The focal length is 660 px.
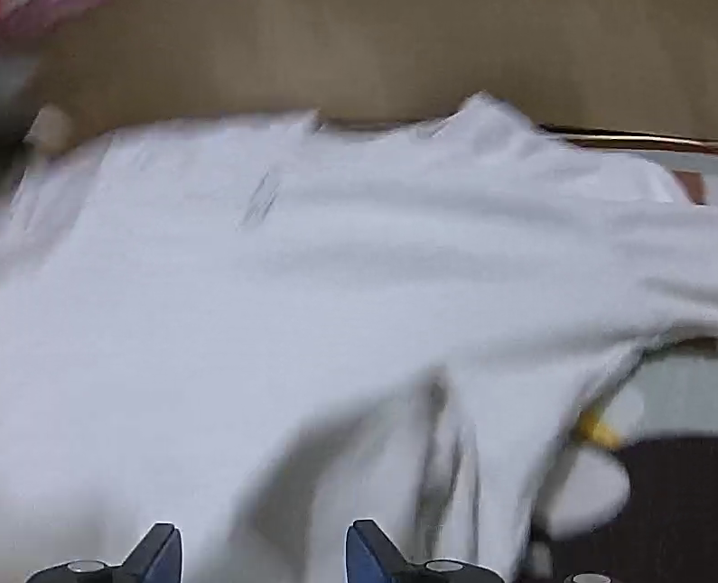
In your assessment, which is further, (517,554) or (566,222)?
(566,222)

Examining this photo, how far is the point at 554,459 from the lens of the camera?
0.750 feet

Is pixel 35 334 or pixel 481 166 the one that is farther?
pixel 481 166

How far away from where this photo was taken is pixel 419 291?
0.316 m

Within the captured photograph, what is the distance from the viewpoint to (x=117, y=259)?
1.361ft

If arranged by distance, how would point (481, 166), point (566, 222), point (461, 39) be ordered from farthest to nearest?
point (461, 39), point (481, 166), point (566, 222)

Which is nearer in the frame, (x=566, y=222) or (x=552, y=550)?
(x=552, y=550)

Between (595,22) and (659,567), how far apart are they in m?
0.411

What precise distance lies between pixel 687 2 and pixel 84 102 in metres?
0.649

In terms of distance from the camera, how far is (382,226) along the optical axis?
0.370 m

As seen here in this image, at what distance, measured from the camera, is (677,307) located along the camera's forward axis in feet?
0.913

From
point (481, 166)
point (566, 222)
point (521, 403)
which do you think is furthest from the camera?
point (481, 166)

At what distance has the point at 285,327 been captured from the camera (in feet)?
1.034

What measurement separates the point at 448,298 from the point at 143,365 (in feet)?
0.487

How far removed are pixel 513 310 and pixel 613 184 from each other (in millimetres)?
156

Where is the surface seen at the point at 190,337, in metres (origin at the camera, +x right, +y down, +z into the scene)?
(-0.083, 0.022, 0.324)

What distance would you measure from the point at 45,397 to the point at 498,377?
0.218m

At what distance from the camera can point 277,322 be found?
12.53 inches

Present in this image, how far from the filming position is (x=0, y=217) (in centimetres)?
58.0

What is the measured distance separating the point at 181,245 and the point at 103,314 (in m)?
0.071

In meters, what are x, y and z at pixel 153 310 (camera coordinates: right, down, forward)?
(-0.111, 0.009, 0.354)

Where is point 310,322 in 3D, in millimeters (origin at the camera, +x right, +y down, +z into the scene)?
(-23, 14, 313)

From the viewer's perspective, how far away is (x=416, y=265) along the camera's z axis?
0.334 m
